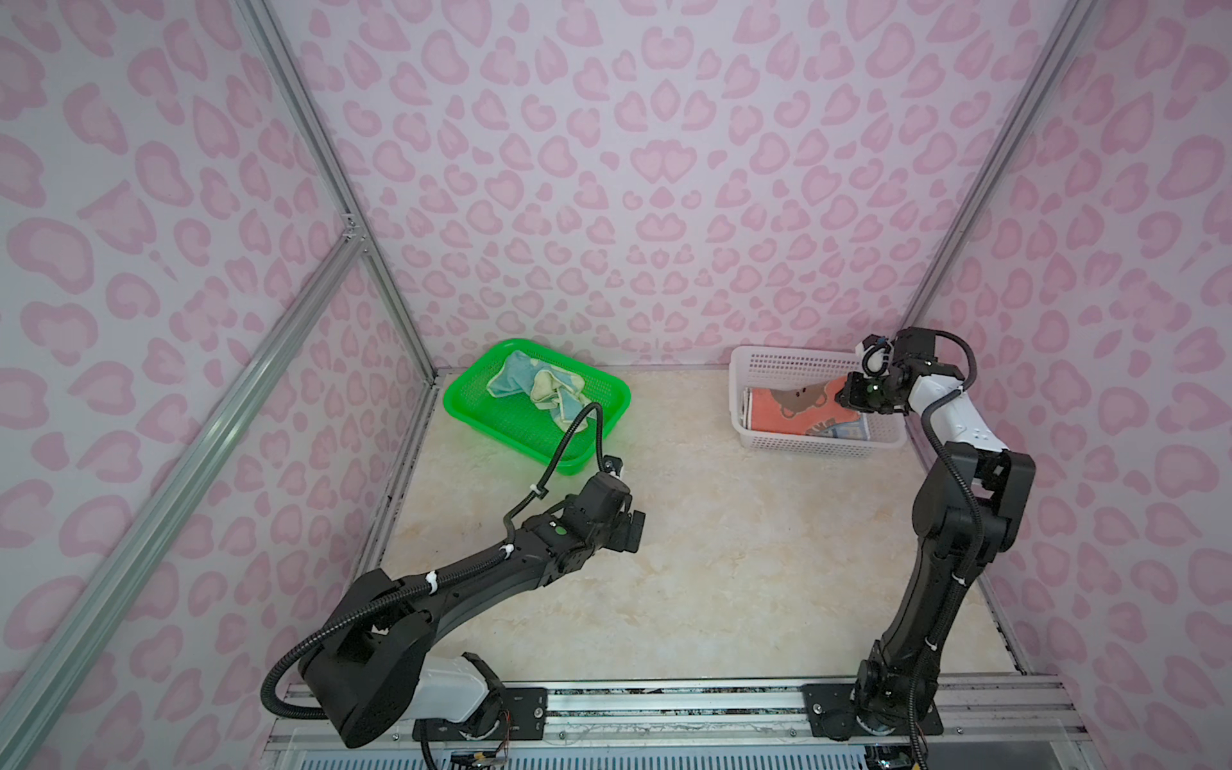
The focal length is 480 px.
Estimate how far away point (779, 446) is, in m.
1.026
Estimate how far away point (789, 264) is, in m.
1.048
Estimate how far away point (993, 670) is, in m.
0.796
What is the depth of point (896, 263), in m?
1.042
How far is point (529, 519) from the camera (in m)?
0.643
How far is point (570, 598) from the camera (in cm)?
86.4
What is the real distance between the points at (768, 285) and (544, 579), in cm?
81.3
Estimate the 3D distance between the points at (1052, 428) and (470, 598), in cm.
92.9
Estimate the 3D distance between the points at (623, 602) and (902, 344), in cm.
66.5
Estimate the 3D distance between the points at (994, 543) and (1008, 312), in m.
0.542
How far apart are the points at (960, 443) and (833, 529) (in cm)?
42.5
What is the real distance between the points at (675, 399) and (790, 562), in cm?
45.5
